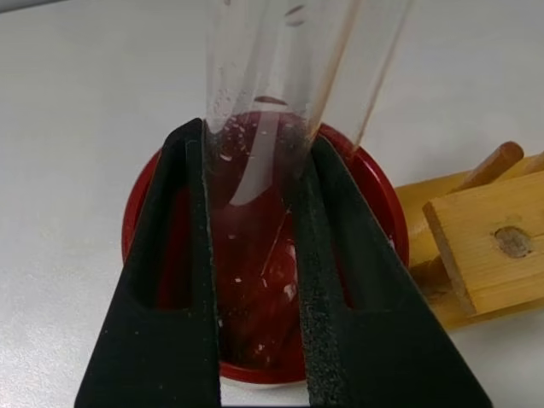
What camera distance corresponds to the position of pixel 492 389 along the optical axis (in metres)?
0.245

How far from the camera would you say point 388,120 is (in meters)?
0.287

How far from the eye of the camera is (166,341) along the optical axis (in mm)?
78

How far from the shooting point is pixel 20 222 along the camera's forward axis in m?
0.251

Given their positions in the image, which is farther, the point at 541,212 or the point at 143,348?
the point at 541,212

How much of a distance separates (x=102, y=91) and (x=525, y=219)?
0.206 metres

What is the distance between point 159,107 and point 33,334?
125 millimetres

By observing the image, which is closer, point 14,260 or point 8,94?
point 14,260

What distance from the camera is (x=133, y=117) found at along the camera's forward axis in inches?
10.87

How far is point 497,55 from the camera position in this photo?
307 millimetres

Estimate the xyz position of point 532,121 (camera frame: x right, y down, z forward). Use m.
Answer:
(0.130, -0.042, 0.294)

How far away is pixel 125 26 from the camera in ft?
0.973

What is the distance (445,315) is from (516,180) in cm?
8.2

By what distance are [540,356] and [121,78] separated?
0.233 meters

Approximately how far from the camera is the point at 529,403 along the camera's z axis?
9.61 inches

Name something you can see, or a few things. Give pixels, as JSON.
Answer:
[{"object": "emptied clear tube", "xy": [289, 27]}]

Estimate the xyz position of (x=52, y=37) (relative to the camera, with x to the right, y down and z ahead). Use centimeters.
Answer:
(-12.3, -9.4, 29.0)

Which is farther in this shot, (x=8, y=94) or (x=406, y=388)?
(x=8, y=94)
